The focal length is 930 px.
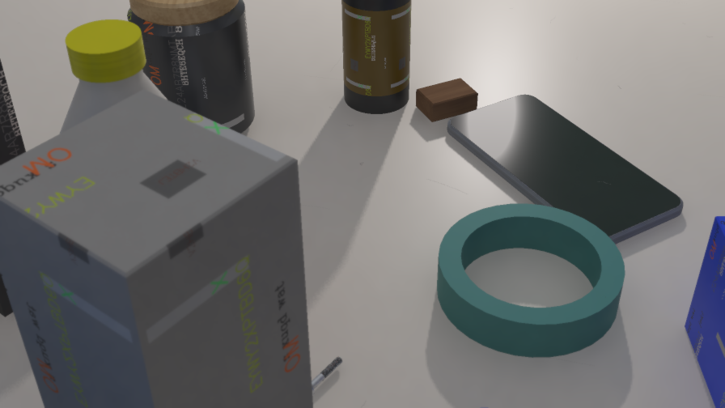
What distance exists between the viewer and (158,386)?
0.910ft

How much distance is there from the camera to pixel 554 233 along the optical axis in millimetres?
541

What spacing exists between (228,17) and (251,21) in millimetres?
202

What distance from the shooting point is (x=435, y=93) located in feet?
2.19

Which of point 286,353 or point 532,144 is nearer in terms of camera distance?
point 286,353

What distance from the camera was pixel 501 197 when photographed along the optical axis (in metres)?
0.59

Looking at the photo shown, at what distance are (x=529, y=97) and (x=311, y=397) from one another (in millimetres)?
380

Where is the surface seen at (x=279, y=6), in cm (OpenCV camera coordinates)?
(-7.3, -17.4, 81.9)

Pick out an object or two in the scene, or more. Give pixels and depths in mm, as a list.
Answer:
- bolt (325, 372): 471 mm
- phone (564, 167): 606 mm
- block (446, 99): 660 mm

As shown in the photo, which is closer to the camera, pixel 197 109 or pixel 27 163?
pixel 27 163

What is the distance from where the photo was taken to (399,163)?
626 mm

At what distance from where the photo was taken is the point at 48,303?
292 mm

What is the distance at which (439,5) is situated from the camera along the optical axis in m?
0.82

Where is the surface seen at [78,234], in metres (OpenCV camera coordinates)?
(-0.080, 0.009, 0.261)

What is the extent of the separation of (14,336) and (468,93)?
13.60 inches

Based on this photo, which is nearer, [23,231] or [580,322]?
[23,231]

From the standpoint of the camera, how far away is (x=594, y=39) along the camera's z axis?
76.4 centimetres

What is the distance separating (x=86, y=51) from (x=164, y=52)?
23.0cm
